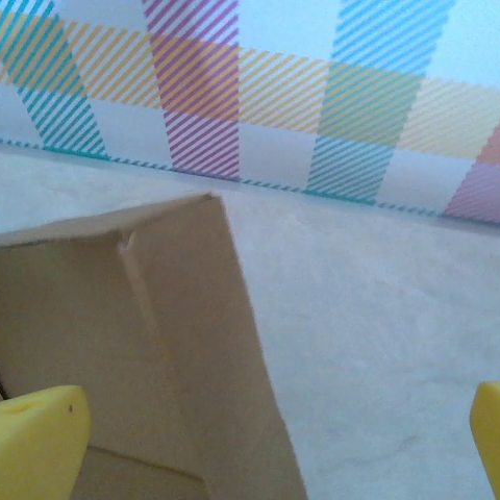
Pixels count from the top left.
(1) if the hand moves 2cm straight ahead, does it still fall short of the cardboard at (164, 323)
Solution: yes
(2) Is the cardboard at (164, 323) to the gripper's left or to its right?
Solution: left
